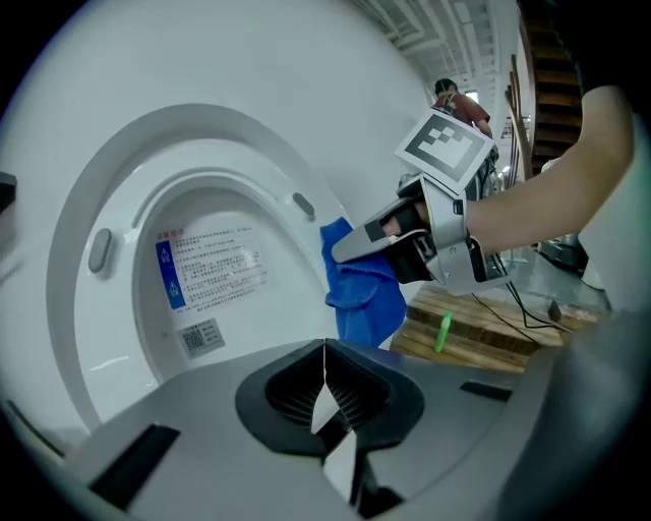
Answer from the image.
For the spot at pixel [319, 292] versus the spot at pixel [382, 203], closer to the camera is the spot at pixel [319, 292].
Taking the spot at pixel [249, 212] as the reference, the spot at pixel [290, 127] is farther away by 0.086m.
Measured in 3D, the distance from the spot at pixel [383, 190] to the spot at pixel [382, 203] is 0.053m.
The distance from the camera to the spot at pixel [447, 196] is 0.092m.
In the real scene, the spot at pixel [447, 196] and the spot at pixel [319, 292] are separated by 0.236m, point to point.
The difference in camera distance, the spot at pixel [383, 190] minus the spot at pixel [222, 177], is 0.411m.
